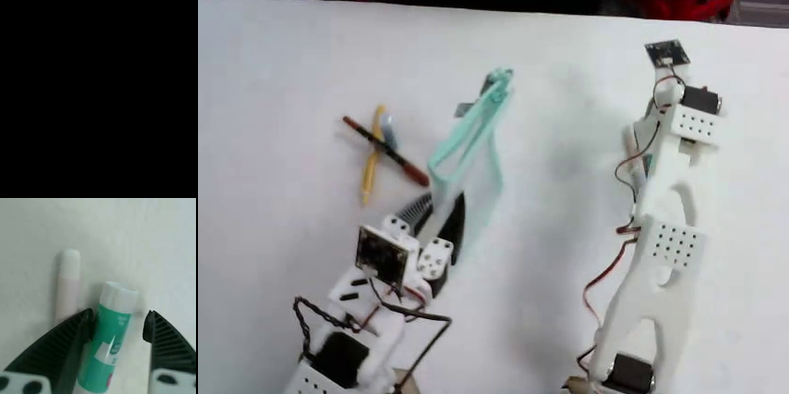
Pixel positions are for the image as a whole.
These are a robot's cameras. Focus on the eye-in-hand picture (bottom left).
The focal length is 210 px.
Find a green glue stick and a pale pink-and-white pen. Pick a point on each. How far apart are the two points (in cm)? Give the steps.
Green glue stick: pixel (110, 338), depth ≈ 13.1 cm
Pale pink-and-white pen: pixel (68, 282), depth ≈ 13.3 cm
Offset across the image ≈ 4.4 cm
Depth offset = 13.3 − 13.1 = 0.2 cm
Distance = √(offset across the image² + depth offset²) = √(4.4² + 0.2²) = 4.4 cm
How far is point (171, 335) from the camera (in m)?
0.106
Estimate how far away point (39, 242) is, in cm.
13.2
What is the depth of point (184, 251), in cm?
14.9
